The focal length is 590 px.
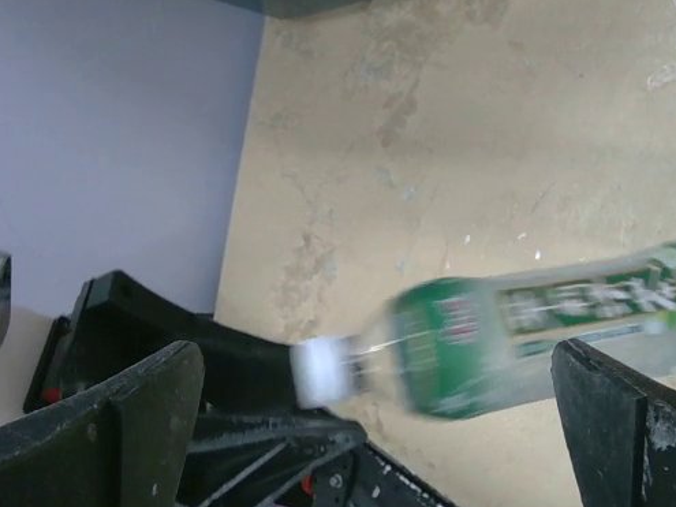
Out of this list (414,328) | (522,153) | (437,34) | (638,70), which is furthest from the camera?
(437,34)

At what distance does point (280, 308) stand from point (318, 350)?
468 mm

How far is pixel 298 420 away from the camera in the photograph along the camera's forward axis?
247 mm

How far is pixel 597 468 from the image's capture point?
112 millimetres

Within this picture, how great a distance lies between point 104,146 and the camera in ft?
2.42

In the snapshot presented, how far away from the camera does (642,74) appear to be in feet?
1.30

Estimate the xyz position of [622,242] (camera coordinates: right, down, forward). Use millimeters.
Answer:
(199, -8, 400)

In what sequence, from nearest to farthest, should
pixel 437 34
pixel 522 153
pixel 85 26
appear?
pixel 522 153, pixel 437 34, pixel 85 26

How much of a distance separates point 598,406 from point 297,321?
0.59 meters

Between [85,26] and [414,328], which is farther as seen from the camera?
[85,26]

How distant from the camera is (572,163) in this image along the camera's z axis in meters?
0.43

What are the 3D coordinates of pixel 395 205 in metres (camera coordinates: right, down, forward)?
(0.057, -0.046, 0.578)

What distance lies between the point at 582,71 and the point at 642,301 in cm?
24.3

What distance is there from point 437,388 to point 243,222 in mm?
598

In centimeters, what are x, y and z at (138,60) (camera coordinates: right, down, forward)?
(-23.6, -22.9, 73.3)

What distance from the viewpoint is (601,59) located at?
420mm

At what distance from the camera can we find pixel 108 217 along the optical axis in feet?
2.50

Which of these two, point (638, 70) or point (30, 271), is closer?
point (638, 70)

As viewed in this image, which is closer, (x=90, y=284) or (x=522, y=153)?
(x=90, y=284)

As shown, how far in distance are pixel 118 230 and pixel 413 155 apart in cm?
41.2

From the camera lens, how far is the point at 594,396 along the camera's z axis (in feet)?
0.38

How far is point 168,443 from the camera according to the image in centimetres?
12.7

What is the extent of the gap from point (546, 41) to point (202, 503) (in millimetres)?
406
